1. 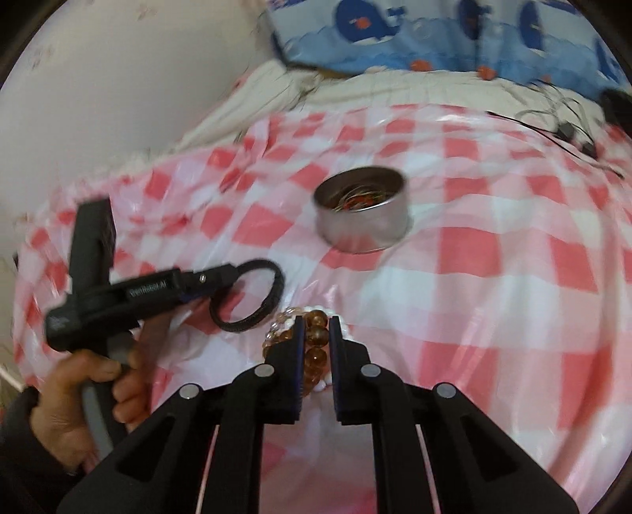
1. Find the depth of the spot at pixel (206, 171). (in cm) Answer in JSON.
{"estimate_cm": 45.5}
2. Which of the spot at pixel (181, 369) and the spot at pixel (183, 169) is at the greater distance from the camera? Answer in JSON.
{"estimate": "spot at pixel (183, 169)"}
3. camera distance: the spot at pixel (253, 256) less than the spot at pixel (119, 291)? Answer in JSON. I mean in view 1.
{"estimate": false}
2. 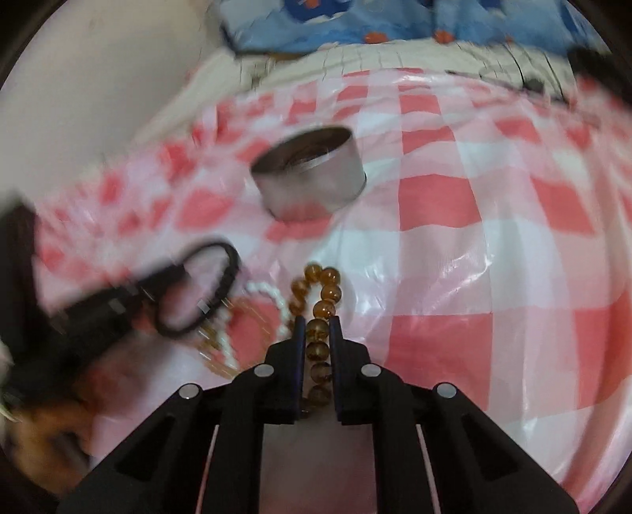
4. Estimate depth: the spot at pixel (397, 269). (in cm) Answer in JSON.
{"estimate_cm": 13.0}
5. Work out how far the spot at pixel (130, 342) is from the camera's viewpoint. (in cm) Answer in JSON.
{"estimate_cm": 15.6}
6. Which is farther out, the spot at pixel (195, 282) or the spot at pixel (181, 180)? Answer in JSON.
{"estimate": "spot at pixel (181, 180)"}
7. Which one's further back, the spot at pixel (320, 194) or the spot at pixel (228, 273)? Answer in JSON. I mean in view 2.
{"estimate": "spot at pixel (320, 194)"}
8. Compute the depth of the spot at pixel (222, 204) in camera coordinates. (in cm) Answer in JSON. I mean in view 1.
{"estimate_cm": 32.7}
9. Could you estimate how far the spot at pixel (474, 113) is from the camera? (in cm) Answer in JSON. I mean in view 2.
{"estimate_cm": 19.9}
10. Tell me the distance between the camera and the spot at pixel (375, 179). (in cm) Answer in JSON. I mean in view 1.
{"estimate_cm": 26.2}
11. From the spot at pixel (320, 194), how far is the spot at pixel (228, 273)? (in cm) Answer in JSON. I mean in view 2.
{"estimate_cm": 9.0}
